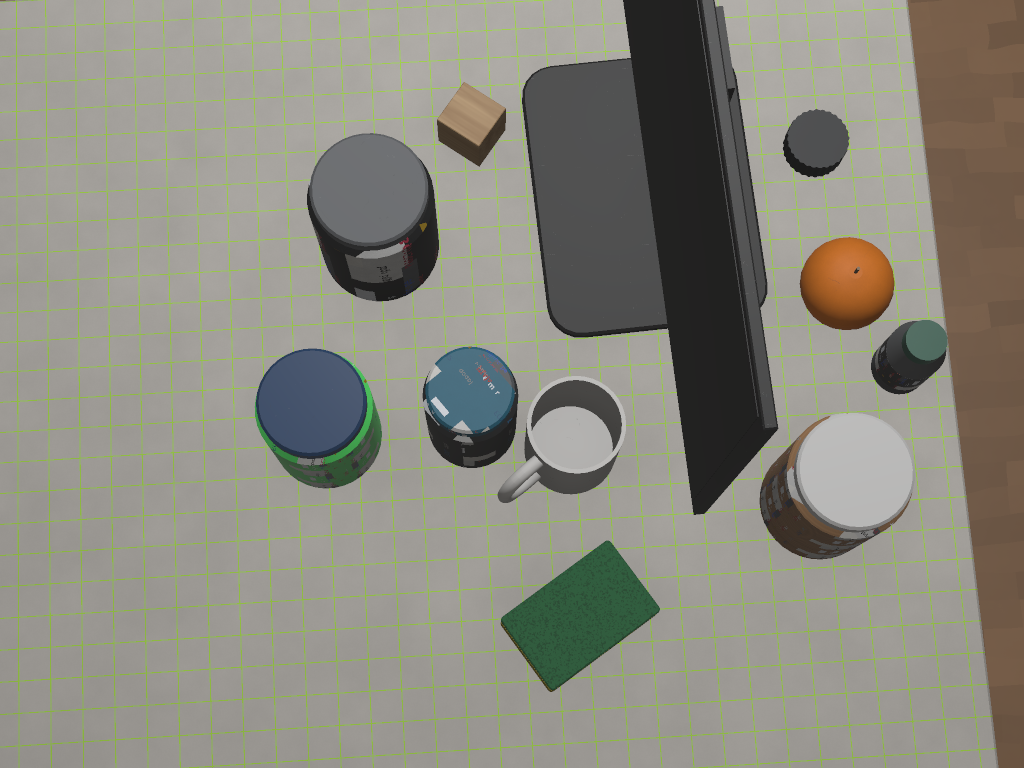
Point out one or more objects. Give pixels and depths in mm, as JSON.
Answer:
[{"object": "jar", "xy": [374, 216], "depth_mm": 1208}, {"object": "mug", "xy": [569, 438], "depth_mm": 1317}]

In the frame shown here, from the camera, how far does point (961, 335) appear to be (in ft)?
7.019

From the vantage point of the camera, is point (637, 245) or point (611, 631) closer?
point (611, 631)

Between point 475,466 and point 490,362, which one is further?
point 475,466

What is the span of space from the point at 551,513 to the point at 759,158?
1.067ft

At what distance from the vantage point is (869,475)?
1167 millimetres

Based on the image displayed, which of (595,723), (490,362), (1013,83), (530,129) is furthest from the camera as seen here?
(1013,83)

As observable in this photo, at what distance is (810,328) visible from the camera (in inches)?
52.83

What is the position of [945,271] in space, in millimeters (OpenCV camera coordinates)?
(535, -139, 2156)

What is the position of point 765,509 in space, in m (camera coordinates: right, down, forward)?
(0.186, 0.092, 1.284)

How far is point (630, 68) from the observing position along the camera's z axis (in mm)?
1374

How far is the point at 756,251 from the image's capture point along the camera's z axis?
4.409ft

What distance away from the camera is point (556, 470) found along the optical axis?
1.223 metres

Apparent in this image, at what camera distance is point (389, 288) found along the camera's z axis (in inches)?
51.32

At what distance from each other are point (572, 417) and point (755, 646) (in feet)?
0.714

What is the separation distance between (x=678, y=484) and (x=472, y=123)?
31.4 centimetres

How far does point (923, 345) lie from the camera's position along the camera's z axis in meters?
1.249
